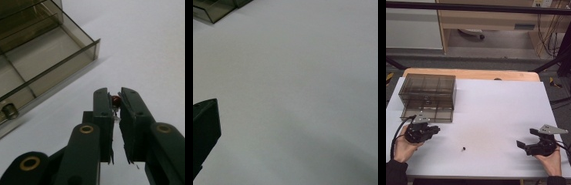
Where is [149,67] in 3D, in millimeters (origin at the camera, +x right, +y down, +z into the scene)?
(63, -27, 188)

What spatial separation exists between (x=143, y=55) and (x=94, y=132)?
0.501 feet

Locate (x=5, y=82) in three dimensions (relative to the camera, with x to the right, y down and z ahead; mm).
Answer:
(-86, -10, 170)

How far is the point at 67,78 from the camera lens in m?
0.176

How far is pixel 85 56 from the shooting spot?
165mm

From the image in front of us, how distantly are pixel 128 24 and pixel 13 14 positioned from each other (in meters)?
0.135

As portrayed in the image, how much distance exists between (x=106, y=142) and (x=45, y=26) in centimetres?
16.3

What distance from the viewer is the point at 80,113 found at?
159 mm

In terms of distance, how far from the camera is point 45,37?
19.8 centimetres

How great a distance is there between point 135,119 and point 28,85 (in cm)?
9.8

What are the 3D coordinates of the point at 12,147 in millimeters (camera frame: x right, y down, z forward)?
(-66, 46, 143)

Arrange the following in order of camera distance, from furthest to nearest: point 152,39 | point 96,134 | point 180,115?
point 152,39 → point 180,115 → point 96,134

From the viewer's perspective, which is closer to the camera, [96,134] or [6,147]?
[96,134]

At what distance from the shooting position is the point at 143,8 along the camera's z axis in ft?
0.771

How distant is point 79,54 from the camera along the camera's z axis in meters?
0.156

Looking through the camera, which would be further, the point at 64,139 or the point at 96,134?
the point at 64,139

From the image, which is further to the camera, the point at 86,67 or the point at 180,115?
the point at 86,67

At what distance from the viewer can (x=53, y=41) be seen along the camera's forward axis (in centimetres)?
19.6

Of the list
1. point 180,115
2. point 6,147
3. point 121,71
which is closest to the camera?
point 6,147

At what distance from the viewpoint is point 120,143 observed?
0.481ft

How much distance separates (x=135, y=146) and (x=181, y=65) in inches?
6.09

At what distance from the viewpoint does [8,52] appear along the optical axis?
0.185 metres

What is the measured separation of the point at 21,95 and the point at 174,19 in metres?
0.217
